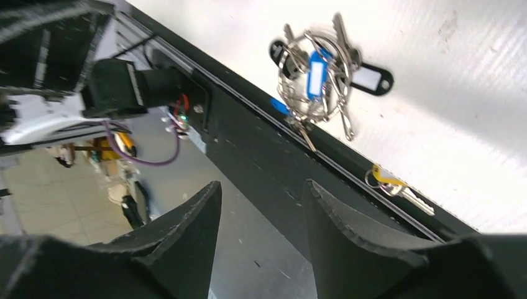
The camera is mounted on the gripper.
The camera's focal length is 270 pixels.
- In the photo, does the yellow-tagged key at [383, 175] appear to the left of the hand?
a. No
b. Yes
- a. No
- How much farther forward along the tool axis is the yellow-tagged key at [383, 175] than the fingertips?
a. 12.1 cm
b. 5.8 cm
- b. 5.8 cm
